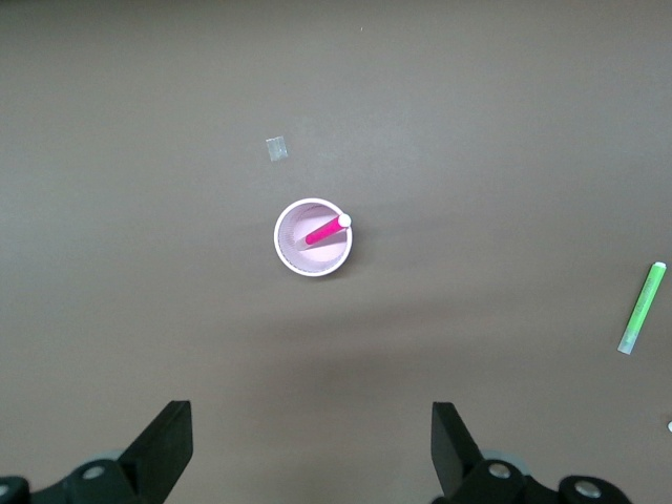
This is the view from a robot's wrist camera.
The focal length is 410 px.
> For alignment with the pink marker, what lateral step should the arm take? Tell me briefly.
Roughly 0.010 m right.
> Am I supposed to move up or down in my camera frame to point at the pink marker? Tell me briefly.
Up, in the image.
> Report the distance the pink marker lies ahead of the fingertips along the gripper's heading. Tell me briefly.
Roughly 0.298 m.
